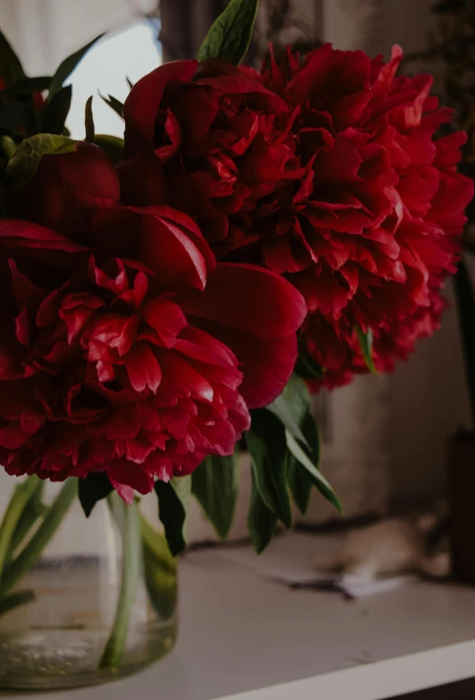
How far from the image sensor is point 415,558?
0.71 metres

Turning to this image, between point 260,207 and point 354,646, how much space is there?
12.3 inches

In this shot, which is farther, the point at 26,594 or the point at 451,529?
the point at 451,529

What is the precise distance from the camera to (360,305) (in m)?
0.39

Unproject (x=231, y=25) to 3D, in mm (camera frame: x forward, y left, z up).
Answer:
(387, 3, 151)

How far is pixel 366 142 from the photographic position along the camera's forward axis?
1.18 ft

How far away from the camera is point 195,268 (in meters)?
0.32

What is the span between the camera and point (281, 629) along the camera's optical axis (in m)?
0.57

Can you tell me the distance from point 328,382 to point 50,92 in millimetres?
222

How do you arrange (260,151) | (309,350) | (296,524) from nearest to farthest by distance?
(260,151) < (309,350) < (296,524)

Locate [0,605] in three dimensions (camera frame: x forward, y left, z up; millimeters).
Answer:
(466, 133, -144)

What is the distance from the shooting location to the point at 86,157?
343 mm

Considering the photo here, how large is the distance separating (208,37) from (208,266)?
126 millimetres

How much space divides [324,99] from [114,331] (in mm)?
158

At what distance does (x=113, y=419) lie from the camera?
312mm

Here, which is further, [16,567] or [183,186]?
[16,567]

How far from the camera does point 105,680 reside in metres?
0.48

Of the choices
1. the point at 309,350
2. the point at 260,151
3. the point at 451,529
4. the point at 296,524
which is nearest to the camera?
the point at 260,151

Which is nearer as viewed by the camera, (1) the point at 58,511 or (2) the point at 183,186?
(2) the point at 183,186

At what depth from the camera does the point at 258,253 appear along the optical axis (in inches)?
14.7

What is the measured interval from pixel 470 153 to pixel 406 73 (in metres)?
0.36

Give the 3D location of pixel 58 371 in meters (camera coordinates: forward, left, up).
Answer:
(0.31, 0.07, -0.01)

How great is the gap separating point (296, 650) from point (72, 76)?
525 mm
